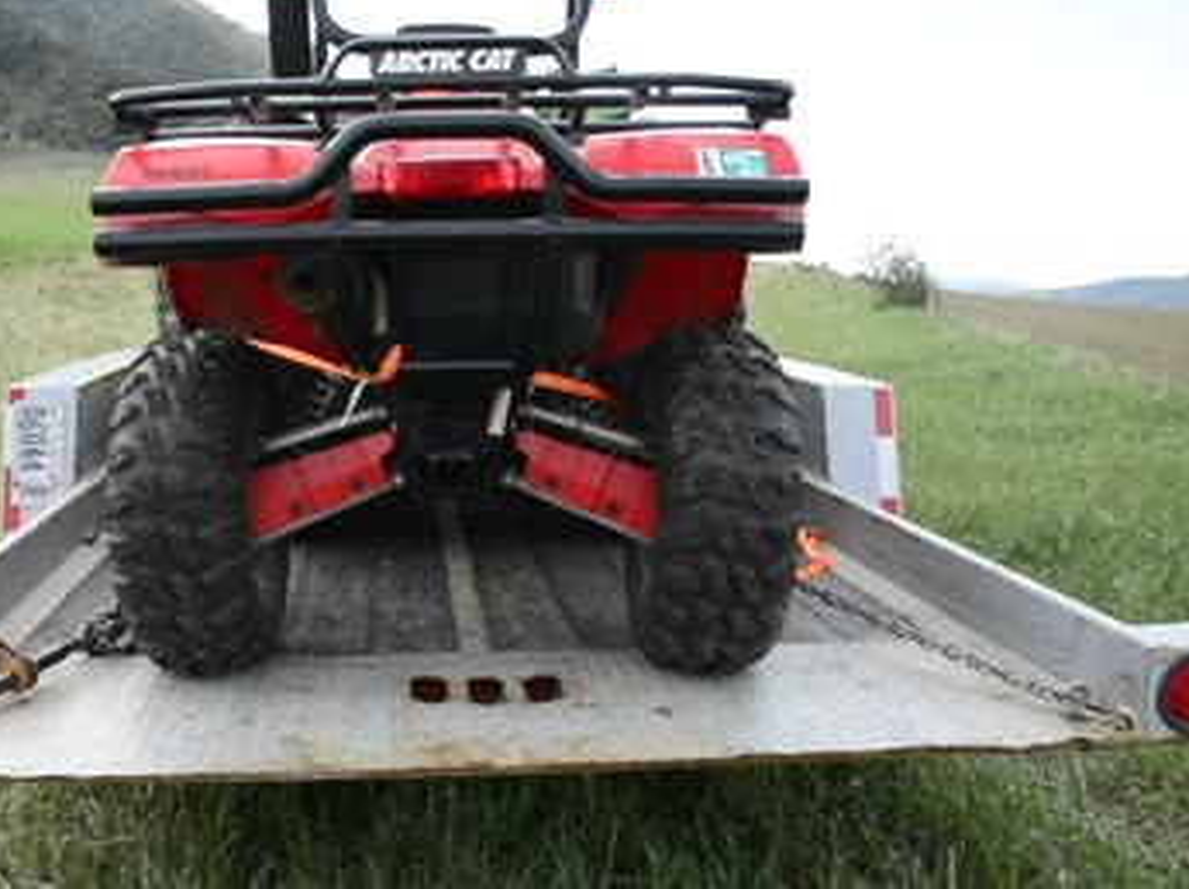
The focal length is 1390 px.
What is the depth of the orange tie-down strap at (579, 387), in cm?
296.1
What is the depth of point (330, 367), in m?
2.922
